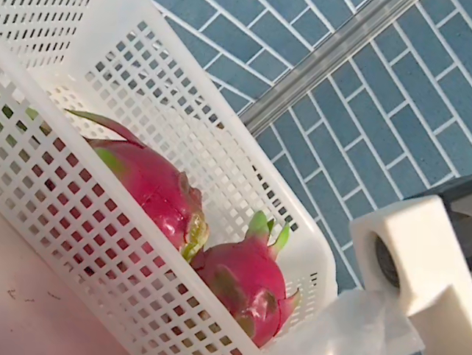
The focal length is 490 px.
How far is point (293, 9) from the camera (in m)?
0.671
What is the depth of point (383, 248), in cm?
13.7
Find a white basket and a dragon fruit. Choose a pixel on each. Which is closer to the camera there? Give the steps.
White basket: pixel (54, 36), depth ≈ 42.4 cm
Dragon fruit: pixel (240, 272), depth ≈ 37.2 cm
Comparison: 37.2 < 42.4
Answer: dragon fruit
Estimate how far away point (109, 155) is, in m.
0.313
